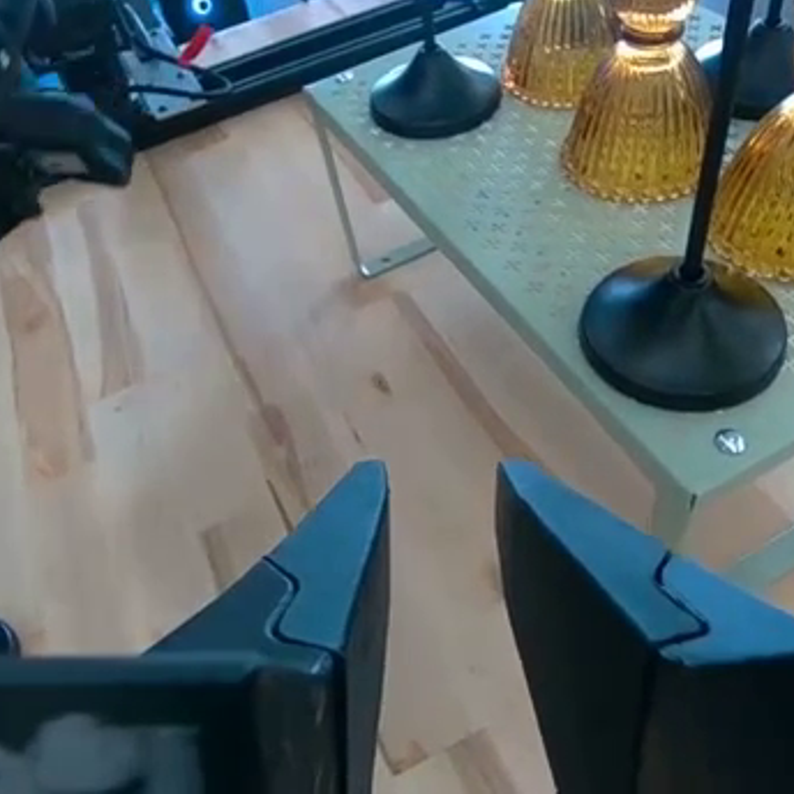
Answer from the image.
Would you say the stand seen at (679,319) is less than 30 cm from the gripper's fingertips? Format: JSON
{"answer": true}

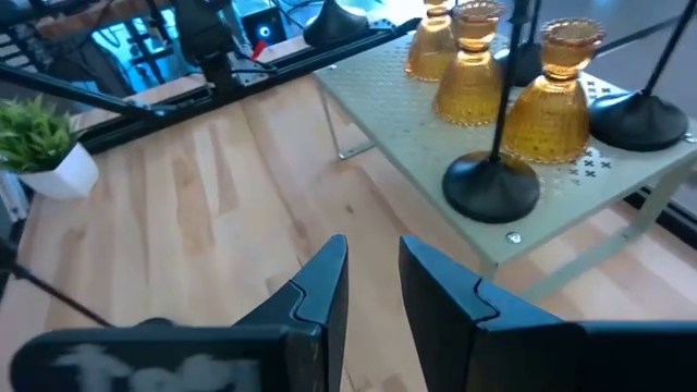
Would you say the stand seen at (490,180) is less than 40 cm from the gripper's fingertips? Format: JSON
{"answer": true}

